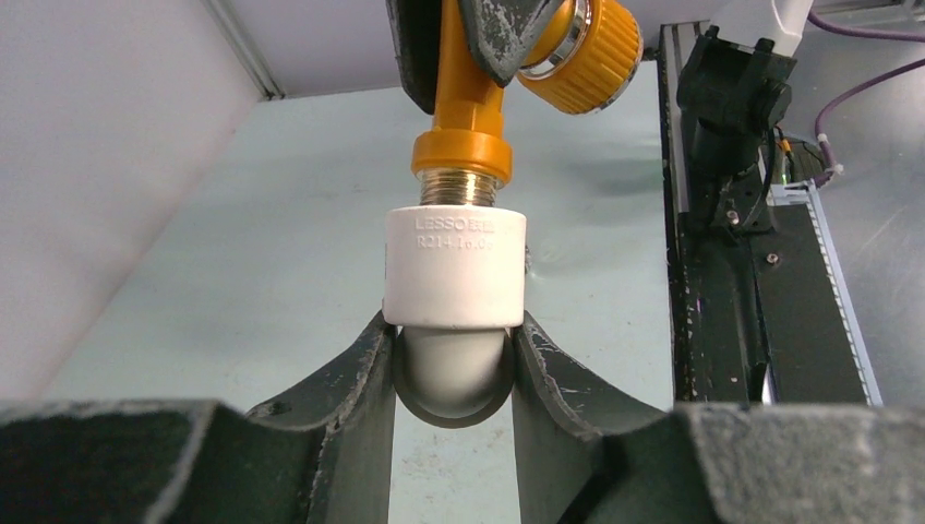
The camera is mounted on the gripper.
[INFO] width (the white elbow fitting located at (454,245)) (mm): 35
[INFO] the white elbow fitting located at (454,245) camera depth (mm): 110
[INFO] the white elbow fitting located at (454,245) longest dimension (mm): 56
